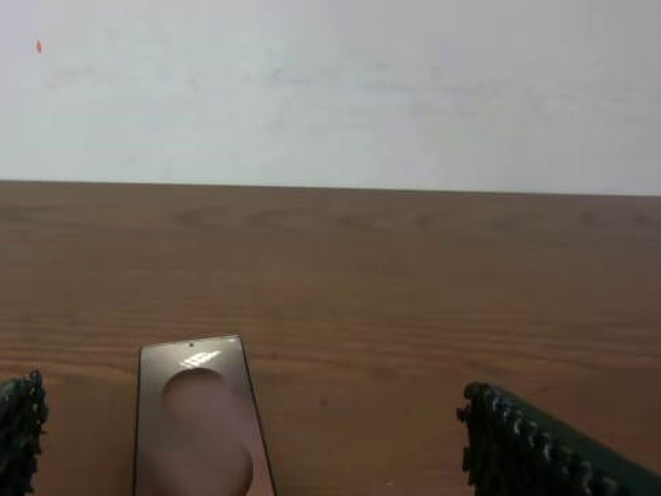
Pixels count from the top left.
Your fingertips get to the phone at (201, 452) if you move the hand 4 cm to the left, 15 cm down and 11 cm forward.
